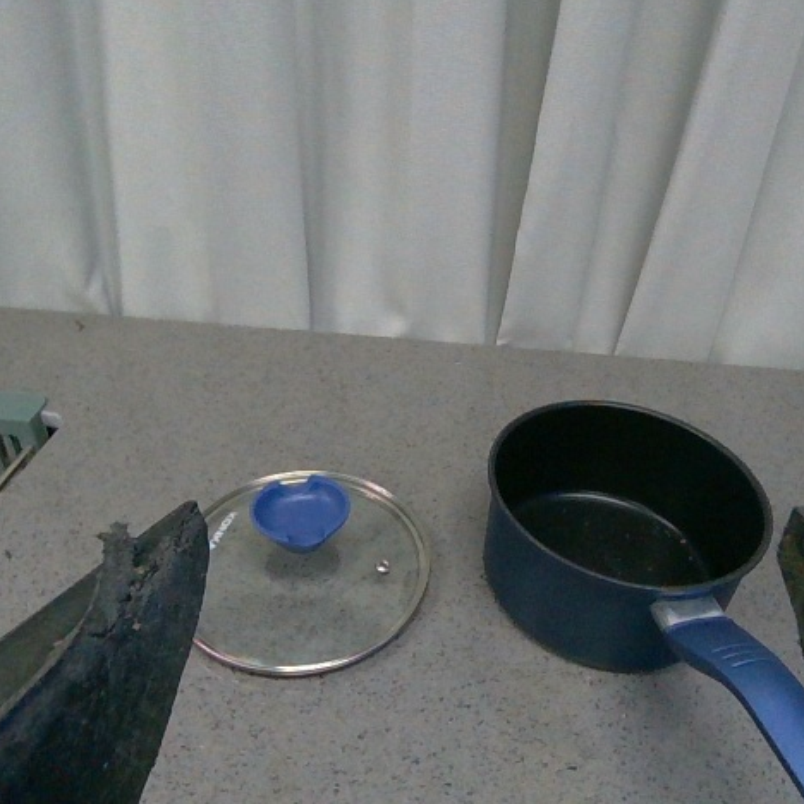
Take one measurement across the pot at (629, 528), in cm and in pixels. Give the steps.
True span ~ 13.5 cm
Opposite edges: (646, 670), (756, 482)
Span in the image = sqrt((756 - 646)**2 + (670 - 482)**2) = 218 px
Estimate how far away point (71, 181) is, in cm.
66.3
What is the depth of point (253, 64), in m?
0.58
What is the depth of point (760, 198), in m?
0.64
